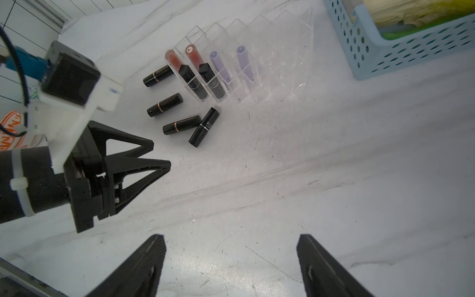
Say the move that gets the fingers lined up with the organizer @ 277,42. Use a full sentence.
In the plane at right angles to the fingers, the tool must move to align with the organizer @ 277,42 by 9.1 cm right and 11.6 cm up.
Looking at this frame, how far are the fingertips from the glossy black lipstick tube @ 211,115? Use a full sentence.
Measured at the fingertips, my distance to the glossy black lipstick tube @ 211,115 is 25.1 cm.
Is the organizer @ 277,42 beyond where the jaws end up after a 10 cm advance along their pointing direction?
Yep
